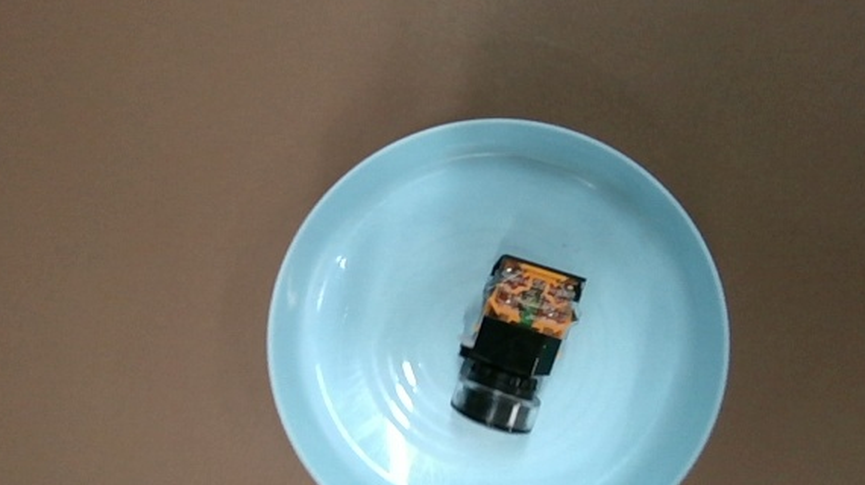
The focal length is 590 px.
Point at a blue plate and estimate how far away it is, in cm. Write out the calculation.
Location: (387, 262)
Opposite edges: (277, 402), (718, 282)
Size in the image = sqrt((718 - 277)^2 + (402 - 282)^2) = 457 px
True size: about 18.5 cm
Distance = focal length * true size / size in the image = 590 * 18.5 / 457 = 23.9 cm
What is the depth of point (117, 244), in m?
0.273
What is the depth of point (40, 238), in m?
0.277
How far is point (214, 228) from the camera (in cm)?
26.6
